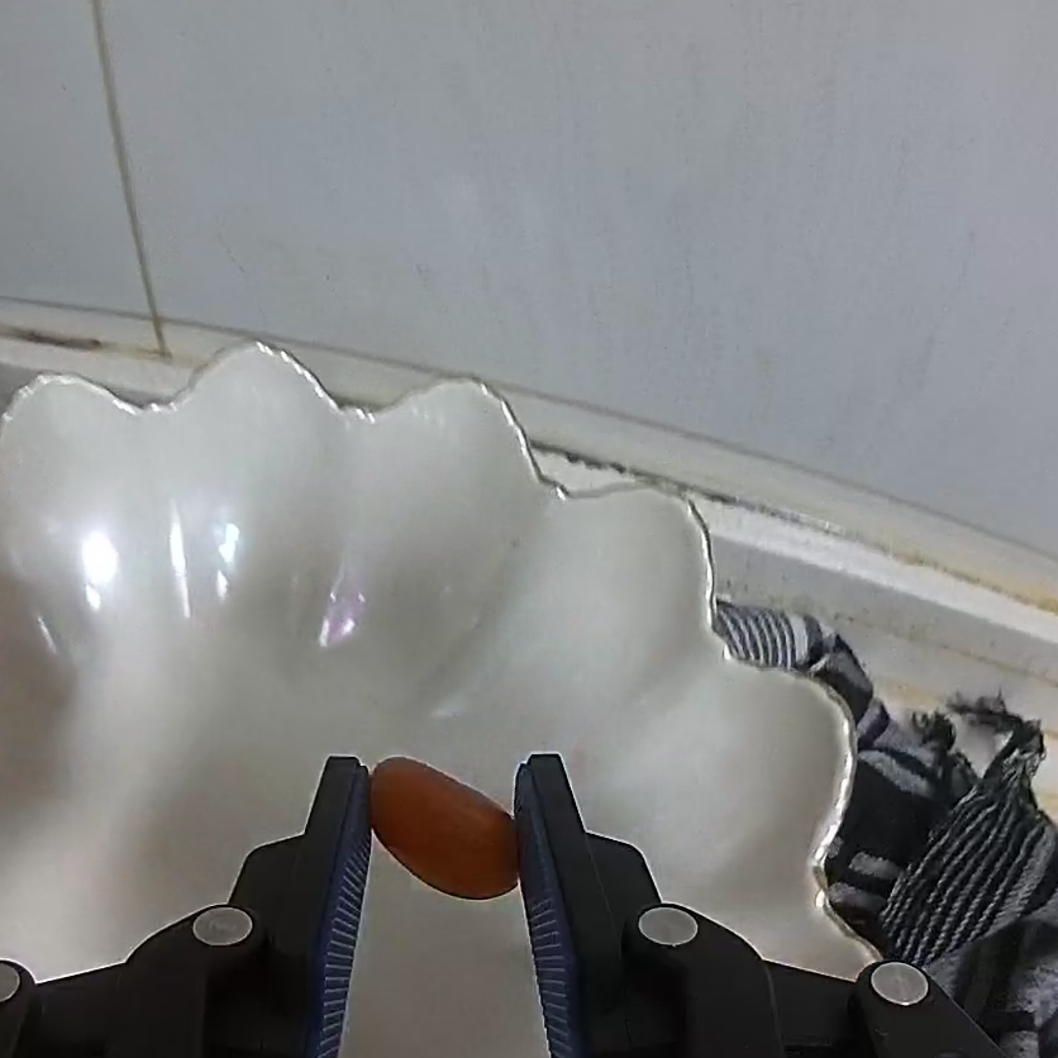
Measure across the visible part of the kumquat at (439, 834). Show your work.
Physical size ≈ 1.6 cm
Opposite edges: (416, 877), (467, 786)
Size in pixels = √((467 − 416)² + (877 − 786)²) = 104 px
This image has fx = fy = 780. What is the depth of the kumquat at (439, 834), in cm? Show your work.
Distance from the camera = focal length × physical size ÷ size in pixels = 780 × 1.6 ÷ 104 = 12.0 cm
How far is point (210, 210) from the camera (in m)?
0.206
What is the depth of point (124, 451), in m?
0.208
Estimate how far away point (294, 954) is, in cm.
6.9
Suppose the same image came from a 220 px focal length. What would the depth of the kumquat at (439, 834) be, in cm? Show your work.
Distance from the camera = focal length × physical size ÷ size in pixels = 220 × 1.6 ÷ 104 = 3.4 cm
